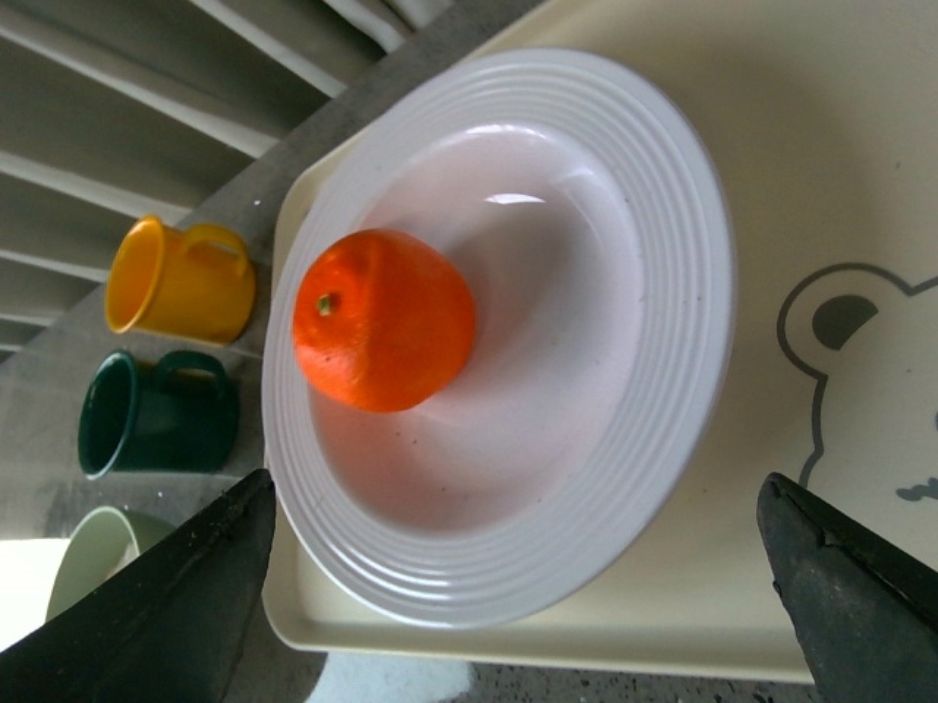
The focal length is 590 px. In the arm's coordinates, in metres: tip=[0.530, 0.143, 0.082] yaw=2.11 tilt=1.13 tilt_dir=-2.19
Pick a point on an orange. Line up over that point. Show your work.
Orange: pixel (386, 311)
Going straight down, the gripper lands at: (724, 554)
Gap right in the picture ≈ -0.083 m
Gap up in the picture ≈ 0.083 m
Picture right, in the arm's axes = (cos(yaw), sin(yaw)) = (cos(2.11), sin(2.11)) = (-0.513, 0.858)
Picture up, in the arm's axes = (-sin(yaw), cos(yaw)) = (-0.858, -0.513)
Move = gap right × picture right + gap up × picture up = -0.083 × (-0.513, 0.858) + 0.083 × (-0.858, -0.513) = (-0.029, -0.114) m
New position = tip + move = (0.530, 0.143) + (-0.029, -0.114) = (0.501, 0.029) m
Distance to move = √((-0.029)² + (-0.114)²) = 0.118 m
Lined up to begin with (within 0.02 m)? 0.118 ≥ 0.02, so no
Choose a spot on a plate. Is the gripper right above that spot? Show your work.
Plate: pixel (545, 167)
Going straight down, the gripper lands at: (724, 554)
Gap right in the picture ≈ -0.031 m
Gap up in the picture ≈ 0.145 m
Picture right, in the arm's axes = (cos(yaw), sin(yaw)) = (cos(2.11), sin(2.11)) = (-0.513, 0.858)
Picture up, in the arm's axes = (-sin(yaw), cos(yaw)) = (-0.858, -0.513)
Move = gap right × picture right + gap up × picture up = -0.031 × (-0.513, 0.858) + 0.145 × (-0.858, -0.513) = (-0.109, -0.101) m
New position = tip + move = (0.530, 0.143) + (-0.109, -0.101) = (0.421, 0.042) m
Distance to move = √((-0.109)² + (-0.101)²) = 0.149 m
Lined up (within 0.02 m)? 0.149 ≥ 0.02, so no
